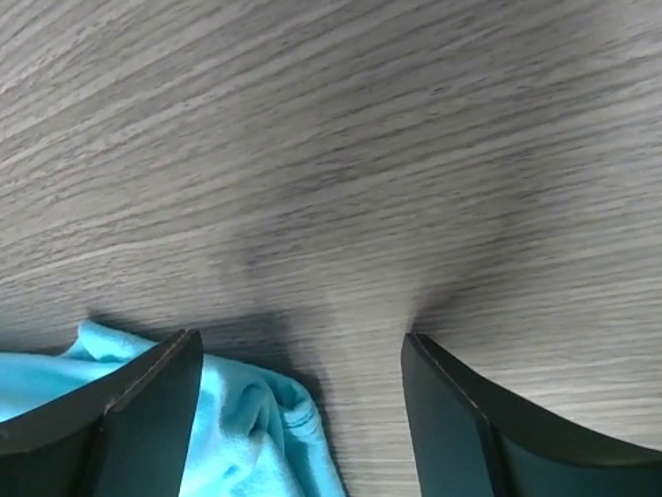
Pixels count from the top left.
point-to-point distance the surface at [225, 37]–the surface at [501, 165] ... 69mm
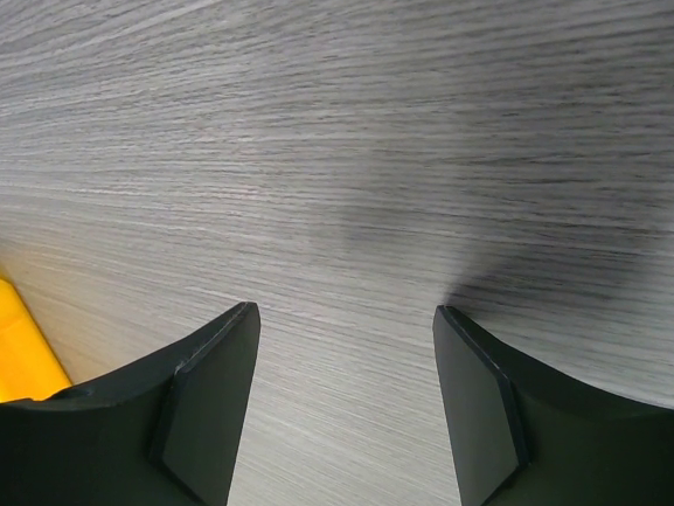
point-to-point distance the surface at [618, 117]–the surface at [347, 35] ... 70mm
